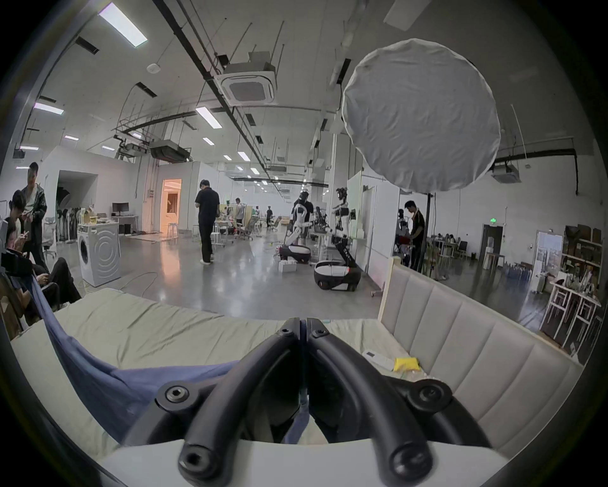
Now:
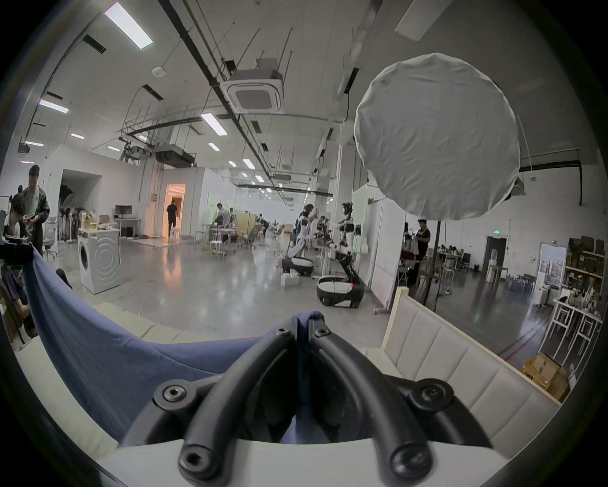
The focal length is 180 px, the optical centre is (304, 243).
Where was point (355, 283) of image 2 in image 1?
[351, 267]
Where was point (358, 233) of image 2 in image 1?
[353, 217]
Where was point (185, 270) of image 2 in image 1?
[184, 262]
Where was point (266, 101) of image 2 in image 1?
[259, 93]
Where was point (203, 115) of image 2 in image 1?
[198, 109]
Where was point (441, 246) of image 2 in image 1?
[438, 235]
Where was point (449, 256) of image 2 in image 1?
[446, 244]
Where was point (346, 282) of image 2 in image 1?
[343, 265]
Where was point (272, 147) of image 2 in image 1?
[266, 139]
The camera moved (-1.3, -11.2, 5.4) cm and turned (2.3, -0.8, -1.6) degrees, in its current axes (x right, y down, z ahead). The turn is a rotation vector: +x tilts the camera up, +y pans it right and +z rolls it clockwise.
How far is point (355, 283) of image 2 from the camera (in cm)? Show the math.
Same point in image 1: (351, 267)
Lens distortion: small
With the camera's turn undone = (351, 267) rotated by (-2.3, 0.8, 1.6) degrees = (353, 276)
Disparity in y = 276 − 283 = -7 px, too small to triangulate
Depth by eye ≈ 260.2 cm
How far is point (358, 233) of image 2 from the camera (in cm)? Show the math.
Same point in image 1: (353, 217)
Lens distortion: small
With the camera's turn undone = (353, 217) rotated by (-2.3, 0.8, 1.6) degrees = (356, 226)
Disparity in y = 226 − 233 = -7 px, too small to triangulate
Depth by eye ≈ 253.0 cm
